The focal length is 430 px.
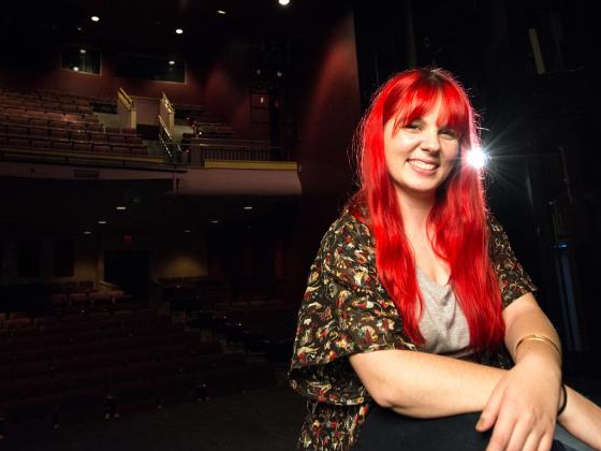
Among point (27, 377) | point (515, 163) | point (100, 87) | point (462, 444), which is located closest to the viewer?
point (462, 444)

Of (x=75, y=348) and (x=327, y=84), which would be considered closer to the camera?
(x=75, y=348)

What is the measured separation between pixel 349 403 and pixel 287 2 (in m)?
9.25

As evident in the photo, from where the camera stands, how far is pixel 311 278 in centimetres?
89

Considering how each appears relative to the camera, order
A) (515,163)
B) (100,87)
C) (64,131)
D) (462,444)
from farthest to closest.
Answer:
(100,87)
(64,131)
(515,163)
(462,444)

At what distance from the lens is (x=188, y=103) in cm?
1689

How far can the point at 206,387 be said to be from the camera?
540 centimetres

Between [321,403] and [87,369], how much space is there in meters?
5.72

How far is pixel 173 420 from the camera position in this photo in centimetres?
436

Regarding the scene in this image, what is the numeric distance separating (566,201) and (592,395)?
66.9 inches

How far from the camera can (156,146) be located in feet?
36.5

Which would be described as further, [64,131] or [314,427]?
[64,131]

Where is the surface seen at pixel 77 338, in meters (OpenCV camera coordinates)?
(-3.43, 1.74, 6.71)

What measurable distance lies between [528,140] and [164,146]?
794 cm

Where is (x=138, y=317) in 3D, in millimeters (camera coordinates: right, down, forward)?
(-2951, 1676, 7962)

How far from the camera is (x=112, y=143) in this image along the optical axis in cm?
981

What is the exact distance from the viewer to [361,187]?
1.03 metres

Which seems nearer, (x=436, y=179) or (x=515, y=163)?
(x=436, y=179)

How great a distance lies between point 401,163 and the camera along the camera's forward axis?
91 cm

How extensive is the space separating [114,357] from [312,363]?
6013 mm

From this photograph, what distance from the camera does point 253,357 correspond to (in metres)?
8.35

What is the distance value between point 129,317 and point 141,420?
3842 mm

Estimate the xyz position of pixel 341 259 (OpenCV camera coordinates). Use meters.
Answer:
(0.08, 0.06, 0.82)
